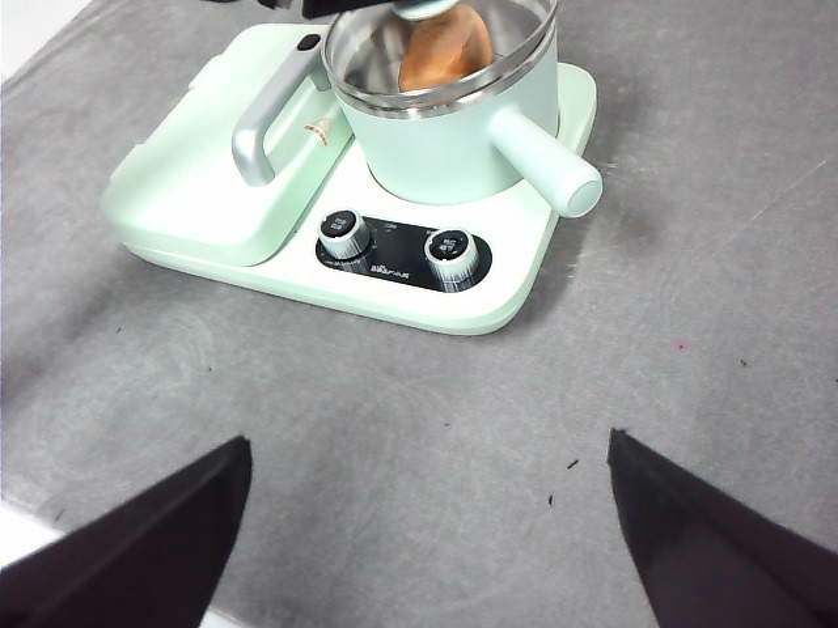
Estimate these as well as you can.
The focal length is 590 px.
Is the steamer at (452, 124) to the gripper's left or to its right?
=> Going by the photo, right.
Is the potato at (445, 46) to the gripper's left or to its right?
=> Going by the photo, right.
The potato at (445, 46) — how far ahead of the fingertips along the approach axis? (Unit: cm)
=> Around 31.8 centimeters to go.
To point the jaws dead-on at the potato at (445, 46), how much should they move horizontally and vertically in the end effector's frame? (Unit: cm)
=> The gripper should go 1.0 centimeters to the right and 9.4 centimeters up.
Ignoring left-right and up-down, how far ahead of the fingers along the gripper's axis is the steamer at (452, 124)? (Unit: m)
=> About 0.278 meters along the axis.
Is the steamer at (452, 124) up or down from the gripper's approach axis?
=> Move up.
